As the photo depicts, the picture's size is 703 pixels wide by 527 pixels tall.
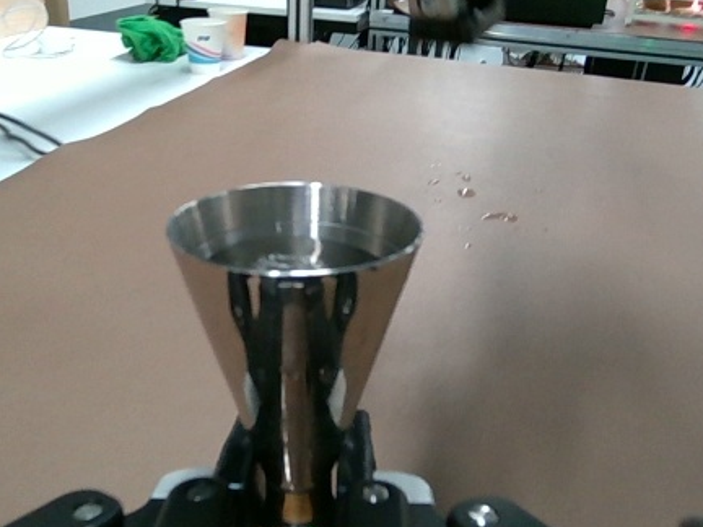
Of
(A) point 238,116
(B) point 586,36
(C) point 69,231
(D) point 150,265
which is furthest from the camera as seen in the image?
(B) point 586,36

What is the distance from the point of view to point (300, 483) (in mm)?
128

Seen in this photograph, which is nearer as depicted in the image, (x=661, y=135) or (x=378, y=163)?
(x=378, y=163)

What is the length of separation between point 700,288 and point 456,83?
653 millimetres

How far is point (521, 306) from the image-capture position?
0.458m

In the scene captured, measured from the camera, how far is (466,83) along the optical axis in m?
1.057

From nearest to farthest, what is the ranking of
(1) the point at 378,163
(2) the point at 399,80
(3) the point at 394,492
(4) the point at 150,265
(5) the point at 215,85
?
(3) the point at 394,492 → (4) the point at 150,265 → (1) the point at 378,163 → (5) the point at 215,85 → (2) the point at 399,80

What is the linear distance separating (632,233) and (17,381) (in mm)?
506

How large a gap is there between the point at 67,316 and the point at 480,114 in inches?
25.56

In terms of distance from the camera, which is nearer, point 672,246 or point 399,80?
point 672,246

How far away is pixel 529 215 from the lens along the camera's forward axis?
597mm

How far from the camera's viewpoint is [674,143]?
817mm

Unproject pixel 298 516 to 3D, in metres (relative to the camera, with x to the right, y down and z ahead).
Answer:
(-0.011, 0.052, 0.132)

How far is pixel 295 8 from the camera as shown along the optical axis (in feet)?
4.029

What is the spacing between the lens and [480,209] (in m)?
0.602

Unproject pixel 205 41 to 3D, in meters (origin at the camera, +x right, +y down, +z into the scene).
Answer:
(-0.249, -0.379, 1.052)

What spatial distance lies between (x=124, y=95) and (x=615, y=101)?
76.8 cm

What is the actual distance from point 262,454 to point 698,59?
1862 millimetres

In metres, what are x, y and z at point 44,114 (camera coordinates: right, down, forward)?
(-0.408, -0.198, 0.818)

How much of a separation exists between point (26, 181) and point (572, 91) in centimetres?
84.4

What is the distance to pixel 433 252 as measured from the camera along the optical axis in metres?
0.521

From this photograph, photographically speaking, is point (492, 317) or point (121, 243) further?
point (121, 243)

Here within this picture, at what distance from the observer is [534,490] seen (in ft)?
1.031
